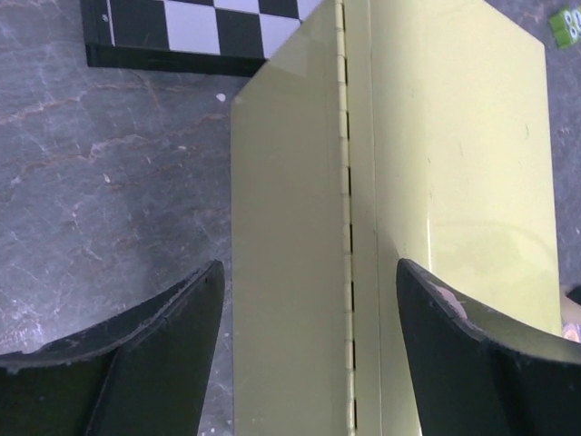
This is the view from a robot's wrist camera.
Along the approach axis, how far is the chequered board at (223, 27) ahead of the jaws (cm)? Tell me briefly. Still 21.6 cm.
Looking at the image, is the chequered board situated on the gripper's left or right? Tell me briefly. Left.
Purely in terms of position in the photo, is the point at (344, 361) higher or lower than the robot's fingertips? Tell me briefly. The point at (344, 361) is lower in the photo.
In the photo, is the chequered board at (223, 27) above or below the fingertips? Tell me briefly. In the photo, the chequered board at (223, 27) is above the fingertips.
